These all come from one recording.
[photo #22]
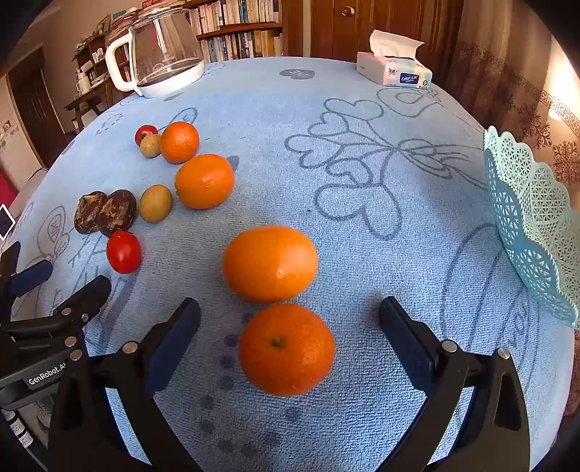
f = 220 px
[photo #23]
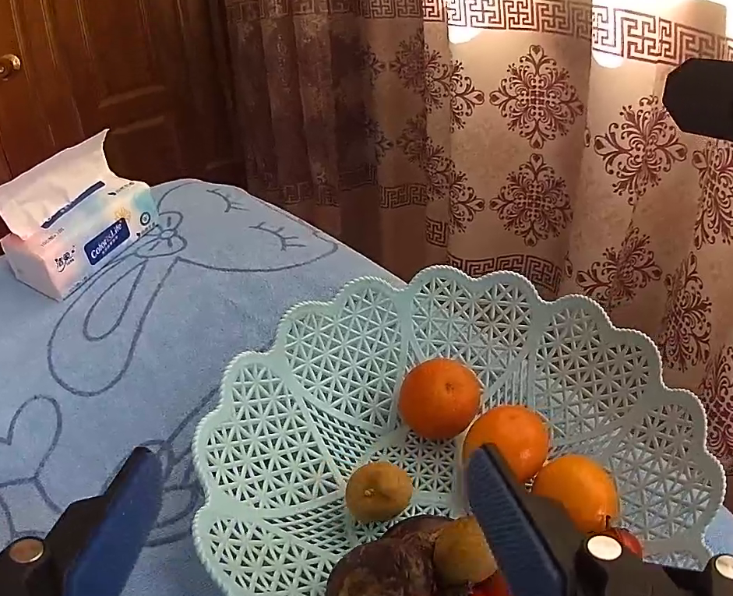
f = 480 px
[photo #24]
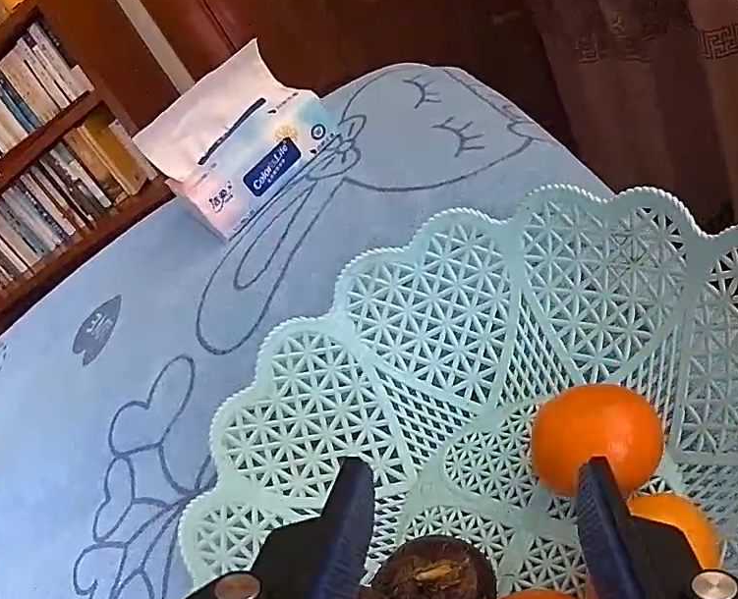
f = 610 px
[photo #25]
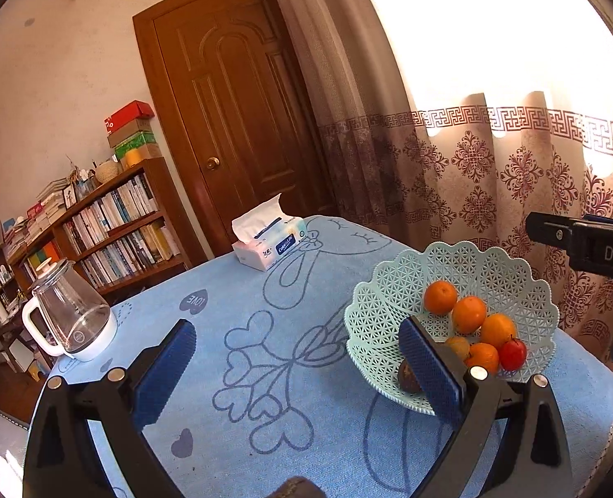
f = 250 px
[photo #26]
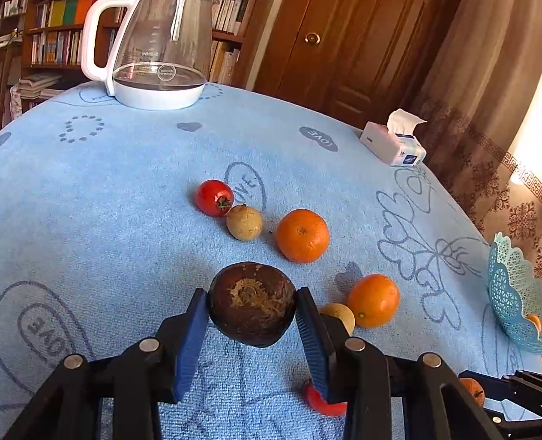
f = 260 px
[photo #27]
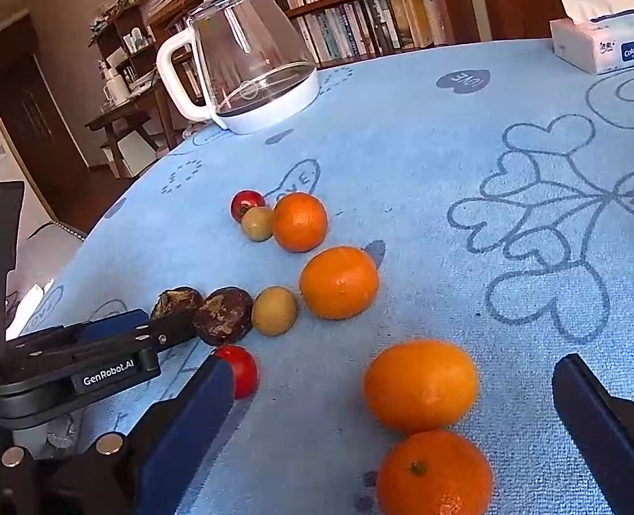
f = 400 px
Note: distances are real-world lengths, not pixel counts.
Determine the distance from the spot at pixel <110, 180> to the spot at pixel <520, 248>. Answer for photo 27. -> That's roughly 3968 millimeters.
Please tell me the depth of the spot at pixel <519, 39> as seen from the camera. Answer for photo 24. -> Roughly 1244 millimeters.
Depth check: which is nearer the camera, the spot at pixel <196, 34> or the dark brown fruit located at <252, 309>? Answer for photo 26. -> It's the dark brown fruit located at <252, 309>.
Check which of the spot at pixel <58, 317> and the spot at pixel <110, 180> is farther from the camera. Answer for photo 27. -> I think the spot at pixel <110, 180>.
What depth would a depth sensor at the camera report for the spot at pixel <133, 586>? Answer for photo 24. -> 267 millimeters.
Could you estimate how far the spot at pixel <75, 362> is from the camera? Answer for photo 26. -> 56 millimeters or so.
